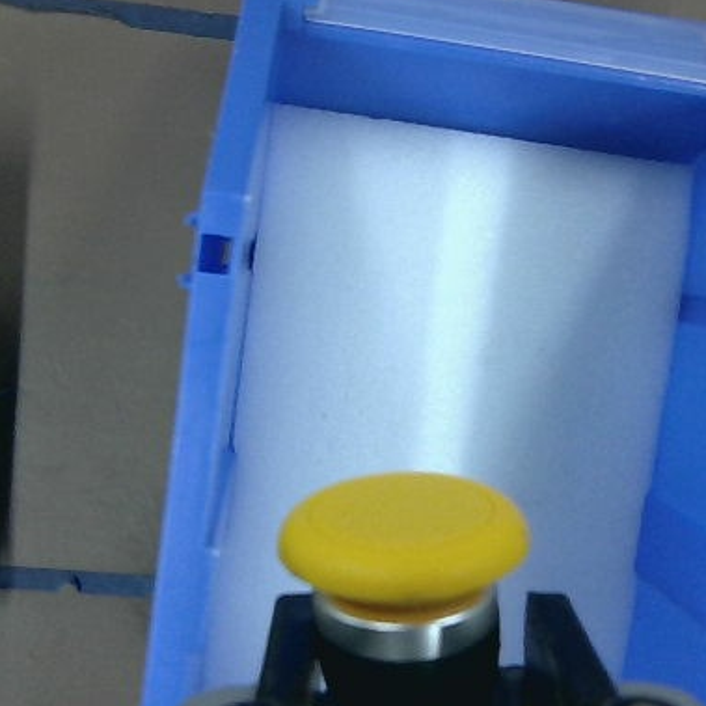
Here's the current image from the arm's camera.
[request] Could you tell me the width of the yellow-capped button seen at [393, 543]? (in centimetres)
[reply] 4.2
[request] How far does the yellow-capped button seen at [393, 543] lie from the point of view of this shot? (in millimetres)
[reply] 139
